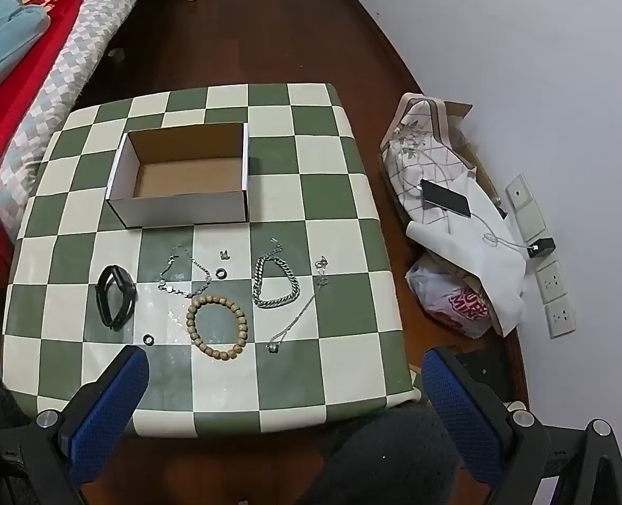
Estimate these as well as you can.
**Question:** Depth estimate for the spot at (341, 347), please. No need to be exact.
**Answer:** 38 cm

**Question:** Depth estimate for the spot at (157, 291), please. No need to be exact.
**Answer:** 38 cm

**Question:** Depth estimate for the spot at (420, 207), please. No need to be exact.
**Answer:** 82 cm

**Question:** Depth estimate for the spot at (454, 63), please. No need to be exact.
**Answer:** 95 cm

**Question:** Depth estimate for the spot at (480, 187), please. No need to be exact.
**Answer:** 86 cm

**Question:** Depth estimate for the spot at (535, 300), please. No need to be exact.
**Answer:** 74 cm

